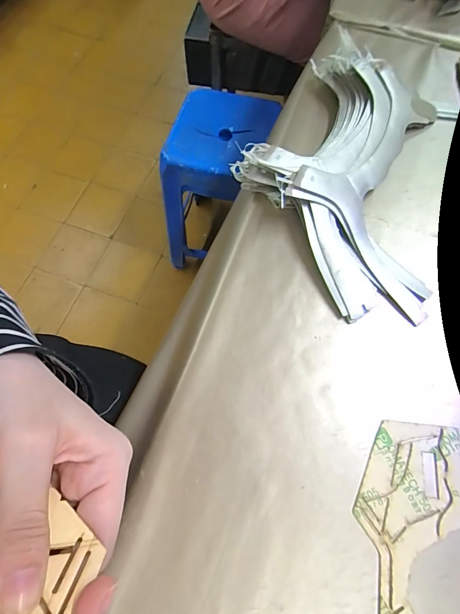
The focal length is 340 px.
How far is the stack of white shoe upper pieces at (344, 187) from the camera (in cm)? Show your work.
Opposite edges: (352, 51), (352, 322)
Physical size: about 30.4 cm
Apparent size = 322 - 51 = 271 px
Distance from the camera = focal length * physical size / apparent size = 340 * 30.4 / 271 = 38.1 cm
